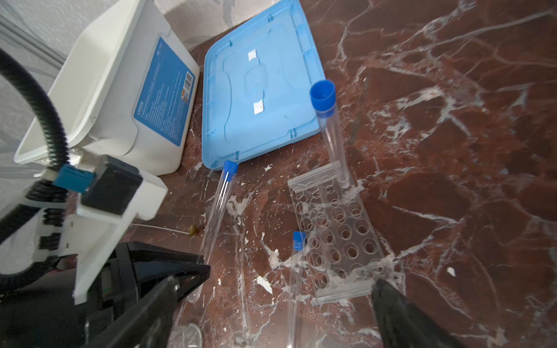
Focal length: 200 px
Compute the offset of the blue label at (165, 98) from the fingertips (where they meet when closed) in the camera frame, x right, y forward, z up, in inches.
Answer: -8.1, 11.5, 7.6
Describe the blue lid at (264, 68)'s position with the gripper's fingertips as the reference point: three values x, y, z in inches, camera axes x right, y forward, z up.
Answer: -0.5, 11.9, 10.0
